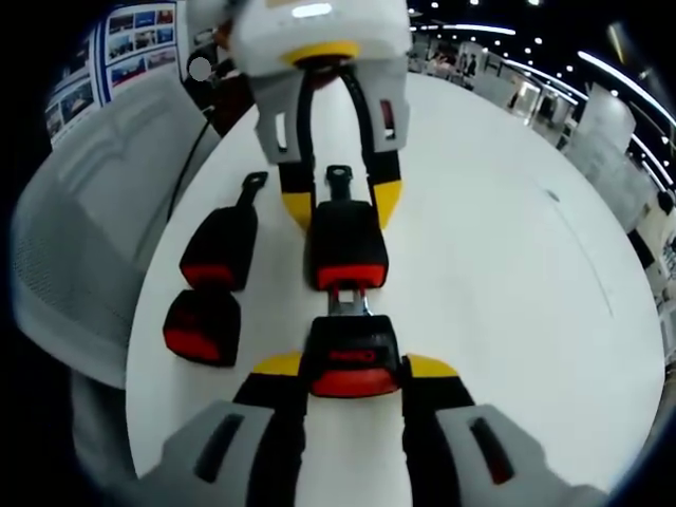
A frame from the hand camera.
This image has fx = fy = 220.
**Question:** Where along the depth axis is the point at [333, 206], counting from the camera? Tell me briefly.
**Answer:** About 17.4 centimetres from the camera.

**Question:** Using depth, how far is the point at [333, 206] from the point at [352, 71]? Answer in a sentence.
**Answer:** I'd say 10.4 centimetres.

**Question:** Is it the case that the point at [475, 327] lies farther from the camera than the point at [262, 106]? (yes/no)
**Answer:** yes

